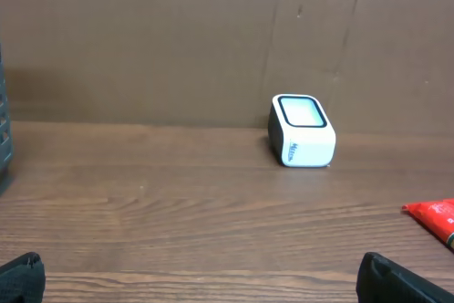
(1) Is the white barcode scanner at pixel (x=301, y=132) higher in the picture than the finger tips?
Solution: Yes.
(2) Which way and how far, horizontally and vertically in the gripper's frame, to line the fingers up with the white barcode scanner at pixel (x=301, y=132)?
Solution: Right: 16.8 cm, down: 9.2 cm.
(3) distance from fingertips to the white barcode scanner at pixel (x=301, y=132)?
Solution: 42.4 cm.
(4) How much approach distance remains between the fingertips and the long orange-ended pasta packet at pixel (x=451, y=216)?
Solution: 22.1 cm.
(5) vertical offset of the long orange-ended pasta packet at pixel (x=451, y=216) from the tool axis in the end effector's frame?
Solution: Down: 14.1 cm.
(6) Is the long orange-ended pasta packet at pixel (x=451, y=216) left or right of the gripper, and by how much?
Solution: Right: 30.9 cm.
